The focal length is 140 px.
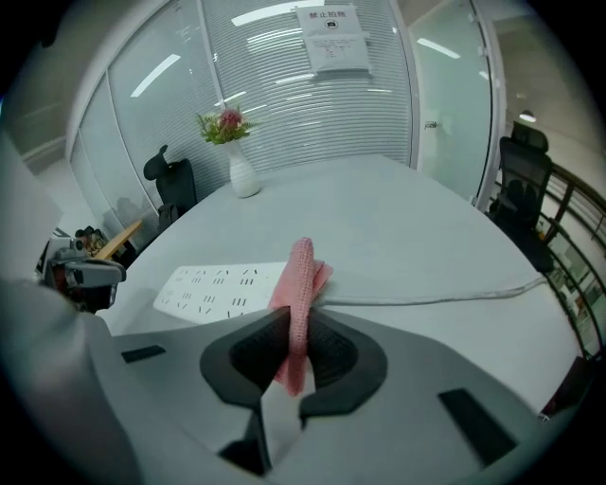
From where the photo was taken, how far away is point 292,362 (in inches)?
3.50

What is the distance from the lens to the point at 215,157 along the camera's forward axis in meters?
0.849

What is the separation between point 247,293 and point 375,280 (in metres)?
0.149

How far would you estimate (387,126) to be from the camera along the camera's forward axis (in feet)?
2.166

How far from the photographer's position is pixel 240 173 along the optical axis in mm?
458

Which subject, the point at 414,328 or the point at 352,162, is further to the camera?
the point at 352,162

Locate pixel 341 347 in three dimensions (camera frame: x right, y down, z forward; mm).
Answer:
(21, 56, 61)

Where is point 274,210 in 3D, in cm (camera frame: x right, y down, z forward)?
(-6.7, -7.0, 36.1)

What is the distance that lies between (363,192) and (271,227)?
0.824 feet

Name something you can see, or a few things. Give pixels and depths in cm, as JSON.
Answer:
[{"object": "power strip", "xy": [219, 288], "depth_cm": 15.8}, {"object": "cloth", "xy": [297, 290], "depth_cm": 10.1}]

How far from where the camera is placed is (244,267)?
179 millimetres

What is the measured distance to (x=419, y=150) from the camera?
723 mm

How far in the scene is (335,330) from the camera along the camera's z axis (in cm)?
6.9

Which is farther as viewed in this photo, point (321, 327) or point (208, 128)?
point (208, 128)

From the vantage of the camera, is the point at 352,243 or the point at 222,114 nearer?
the point at 352,243

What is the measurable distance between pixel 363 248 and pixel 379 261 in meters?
0.032

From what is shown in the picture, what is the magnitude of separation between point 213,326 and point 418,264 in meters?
0.223

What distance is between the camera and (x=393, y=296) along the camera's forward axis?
13.5cm
